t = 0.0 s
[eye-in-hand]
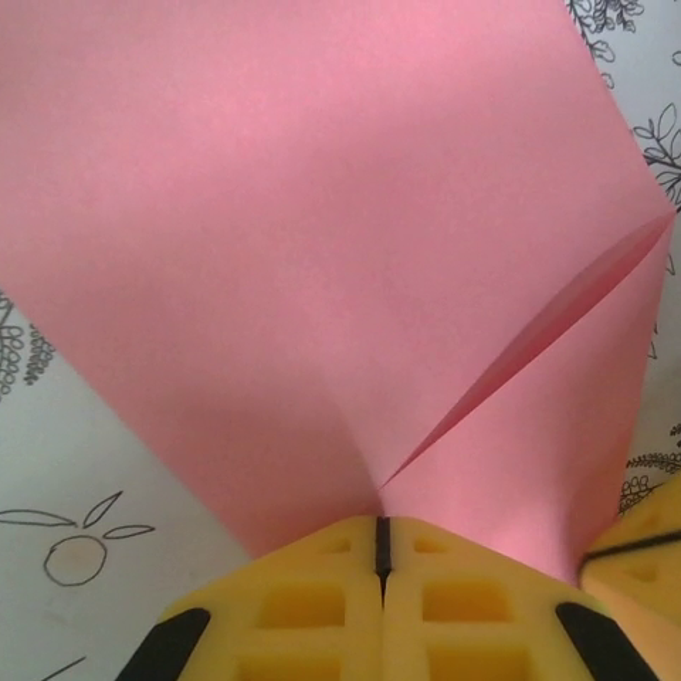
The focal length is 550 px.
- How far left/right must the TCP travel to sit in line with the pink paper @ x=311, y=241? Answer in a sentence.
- The left/right displacement of the pink paper @ x=311, y=241 relative to the tool tip is 1.1 centimeters left.
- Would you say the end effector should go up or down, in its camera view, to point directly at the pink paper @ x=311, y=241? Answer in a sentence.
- In the wrist camera image, pointing straight at the pink paper @ x=311, y=241 requires the gripper to move up.
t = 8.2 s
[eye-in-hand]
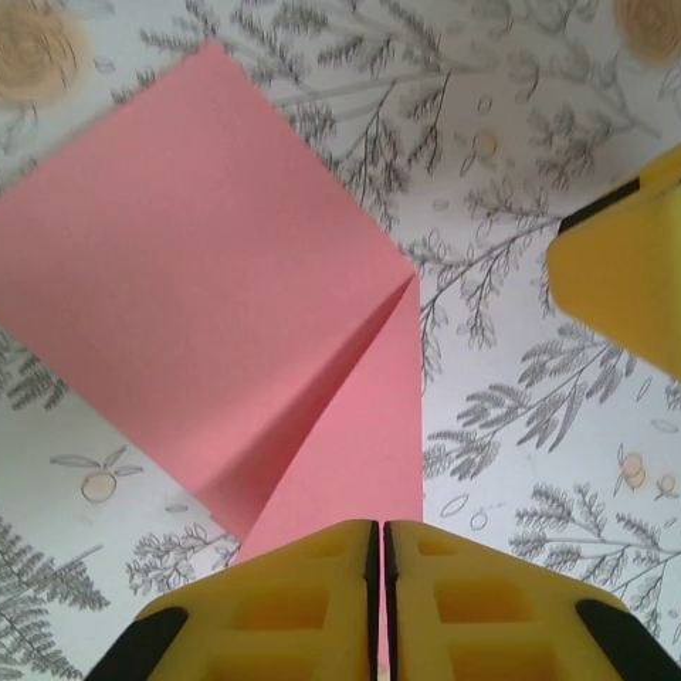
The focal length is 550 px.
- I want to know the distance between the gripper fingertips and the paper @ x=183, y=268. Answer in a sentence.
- From the fingertips, the distance to the paper @ x=183, y=268 comes to 10.0 centimeters.
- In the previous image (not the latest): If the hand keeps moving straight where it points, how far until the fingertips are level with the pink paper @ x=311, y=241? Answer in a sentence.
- The fingertips would draw even with the pink paper @ x=311, y=241 after a forward move of 1.4 centimeters.
